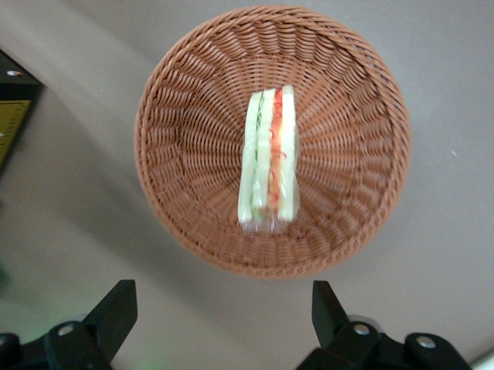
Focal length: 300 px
In a top-bottom mirrored copy of this photo, which side shows the basket at pixel (x=340, y=231), right or left?
(A) right
(B) left
A
Cutting the print down the middle and keeping only the left piece, would you still have most of the basket at pixel (x=340, y=231)?
(A) yes
(B) no
B
